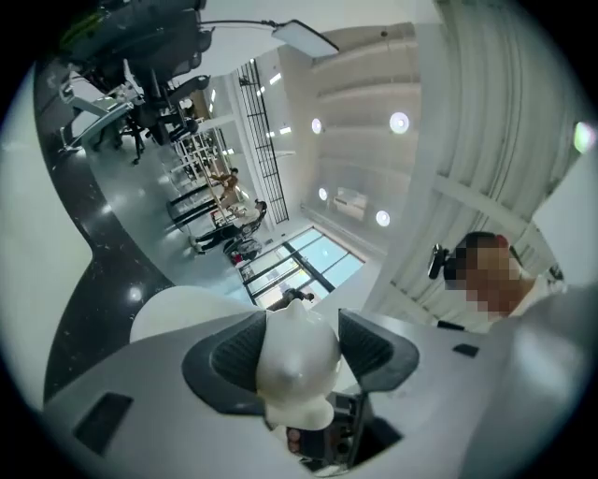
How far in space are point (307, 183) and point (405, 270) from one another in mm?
6878

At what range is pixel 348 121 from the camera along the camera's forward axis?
15.085 ft

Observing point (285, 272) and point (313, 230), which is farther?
point (313, 230)

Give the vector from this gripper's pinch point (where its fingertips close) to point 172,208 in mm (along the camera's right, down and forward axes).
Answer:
(-2105, -588, 1668)

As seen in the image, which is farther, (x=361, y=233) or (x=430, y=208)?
(x=361, y=233)

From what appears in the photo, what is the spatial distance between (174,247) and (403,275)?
3555 mm

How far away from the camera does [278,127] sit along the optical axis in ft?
17.601

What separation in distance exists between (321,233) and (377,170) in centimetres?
382.0

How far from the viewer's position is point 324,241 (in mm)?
6685

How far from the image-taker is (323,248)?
640.8cm

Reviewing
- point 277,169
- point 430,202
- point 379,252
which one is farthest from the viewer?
point 277,169

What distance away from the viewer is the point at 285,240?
266.73 inches

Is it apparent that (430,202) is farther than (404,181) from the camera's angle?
No

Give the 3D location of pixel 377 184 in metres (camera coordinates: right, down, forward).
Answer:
(2.933, -2.207, 4.922)

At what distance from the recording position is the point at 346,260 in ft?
19.088

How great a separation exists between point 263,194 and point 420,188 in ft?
20.525

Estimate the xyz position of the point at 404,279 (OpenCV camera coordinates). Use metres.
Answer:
(1.788, 0.669, 2.111)

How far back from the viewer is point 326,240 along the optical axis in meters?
6.730

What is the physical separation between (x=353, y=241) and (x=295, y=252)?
105.35 inches

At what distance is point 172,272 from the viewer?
1.265m

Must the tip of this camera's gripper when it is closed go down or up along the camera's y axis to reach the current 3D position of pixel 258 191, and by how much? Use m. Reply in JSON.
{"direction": "up", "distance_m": 2.367}

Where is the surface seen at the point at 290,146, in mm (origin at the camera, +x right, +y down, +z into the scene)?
(-574, -4597, 6072)

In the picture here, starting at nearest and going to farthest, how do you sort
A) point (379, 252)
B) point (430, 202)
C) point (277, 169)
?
point (430, 202), point (379, 252), point (277, 169)

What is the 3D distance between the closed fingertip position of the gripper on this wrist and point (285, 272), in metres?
5.761

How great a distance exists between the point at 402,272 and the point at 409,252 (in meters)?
0.526

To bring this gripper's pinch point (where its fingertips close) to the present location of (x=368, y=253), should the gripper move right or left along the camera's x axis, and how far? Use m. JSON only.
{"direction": "right", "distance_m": 2.801}

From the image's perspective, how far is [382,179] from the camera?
462.9 centimetres
